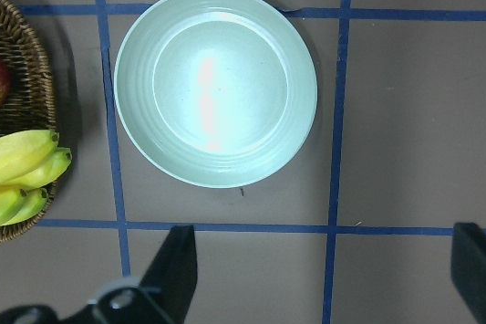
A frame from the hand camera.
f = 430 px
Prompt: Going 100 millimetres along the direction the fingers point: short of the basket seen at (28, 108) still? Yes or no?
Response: Yes.

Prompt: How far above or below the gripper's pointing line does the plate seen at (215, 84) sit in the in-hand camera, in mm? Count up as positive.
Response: 27

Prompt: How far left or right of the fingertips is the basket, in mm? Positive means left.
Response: 286

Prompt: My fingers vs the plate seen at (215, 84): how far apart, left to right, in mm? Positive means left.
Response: 95

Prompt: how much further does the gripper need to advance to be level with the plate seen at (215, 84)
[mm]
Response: 280

